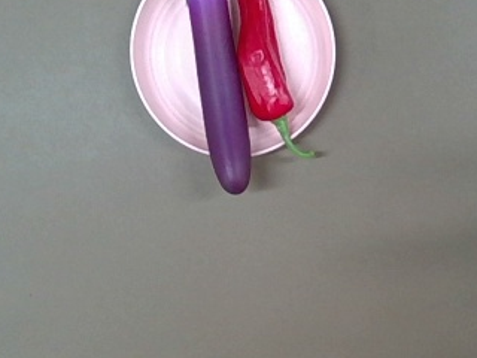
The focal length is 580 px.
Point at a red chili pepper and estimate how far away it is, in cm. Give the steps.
Position in the image: (260, 60)
Opposite edges: (241, 79), (281, 67)
Apparent size = √((281 - 241)² + (79 - 67)²) = 42 px
Actual size ≈ 3.9 cm
Distance from the camera = focal length × actual size / apparent size = 580 × 3.9 / 42 = 53.9 cm
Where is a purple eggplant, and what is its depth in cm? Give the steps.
Position in the image: (218, 66)
Opposite edges: (195, 57), (235, 51)
Apparent size = √((235 - 195)² + (57 - 51)²) = 40 px
Actual size ≈ 3.7 cm
Distance from the camera = focal length × actual size / apparent size = 580 × 3.7 / 40 = 53.6 cm
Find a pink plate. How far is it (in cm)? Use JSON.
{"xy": [161, 41], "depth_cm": 56.8}
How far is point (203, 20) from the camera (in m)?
0.518
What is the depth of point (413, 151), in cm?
59.3
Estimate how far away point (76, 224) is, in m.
0.611
